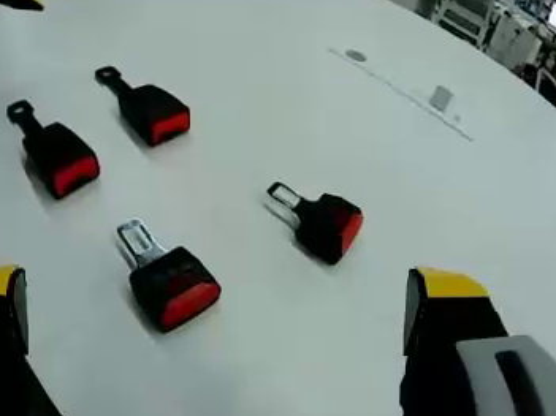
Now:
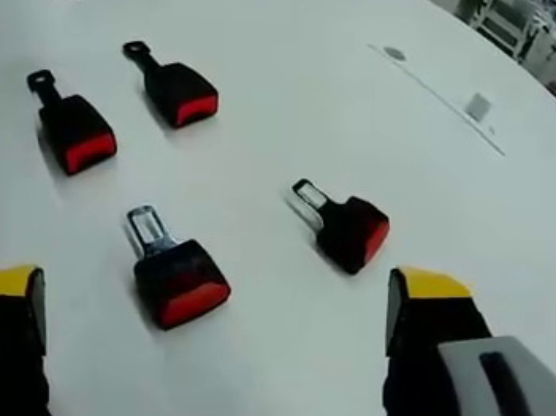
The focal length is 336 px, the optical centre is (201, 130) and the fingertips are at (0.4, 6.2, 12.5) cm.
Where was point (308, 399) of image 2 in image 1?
[308, 384]
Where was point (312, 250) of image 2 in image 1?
[293, 247]
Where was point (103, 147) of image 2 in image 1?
[87, 170]
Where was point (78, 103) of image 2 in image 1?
[59, 130]
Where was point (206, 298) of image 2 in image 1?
[200, 298]
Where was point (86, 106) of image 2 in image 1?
[67, 132]
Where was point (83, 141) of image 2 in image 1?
[67, 166]
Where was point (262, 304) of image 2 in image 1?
[252, 301]
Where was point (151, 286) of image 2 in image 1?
[146, 293]
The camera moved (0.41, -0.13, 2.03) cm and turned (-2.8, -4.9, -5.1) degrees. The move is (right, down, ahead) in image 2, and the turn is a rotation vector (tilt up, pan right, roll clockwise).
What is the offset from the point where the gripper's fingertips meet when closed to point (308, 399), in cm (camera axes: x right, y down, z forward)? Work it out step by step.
Same point in image 1: (308, 384)
Lens distortion: too large to triangulate
Depth ≈ 16.0 cm
Right of the camera ≈ 7.1 cm
Down from the camera ≈ 17.8 cm
From the fingertips = (right, down, depth) - fingertips = (7.1, 17.8, 16.0) - (0.4, 6.2, 12.5) = (6.7, 11.6, 3.5) cm
Between the fingers? no
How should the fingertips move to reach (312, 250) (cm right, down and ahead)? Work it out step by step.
Same point in image 1: (293, 247)
Lens distortion: too large to triangulate
Depth ≈ 25.0 cm
Right of the camera ≈ 9.1 cm
Down from the camera ≈ 9.8 cm
From the fingertips = (right, down, depth) - fingertips = (9.1, 9.8, 25.0) - (0.4, 6.2, 12.5) = (8.7, 3.6, 12.5) cm
Between the fingers? no
